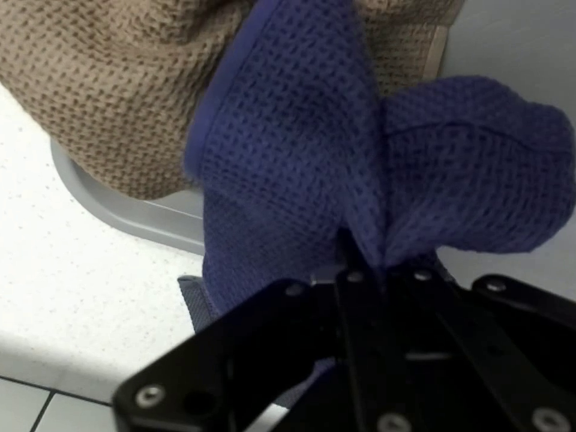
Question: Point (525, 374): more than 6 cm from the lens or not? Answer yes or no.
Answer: Yes

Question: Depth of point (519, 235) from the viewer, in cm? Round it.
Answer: ~14 cm

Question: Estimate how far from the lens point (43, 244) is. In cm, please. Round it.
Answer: ~34 cm

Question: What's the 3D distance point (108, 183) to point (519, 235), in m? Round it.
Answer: ~0.19 m

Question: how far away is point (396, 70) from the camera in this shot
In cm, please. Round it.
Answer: ~22 cm

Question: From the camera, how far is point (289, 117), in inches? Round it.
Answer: ~6 in

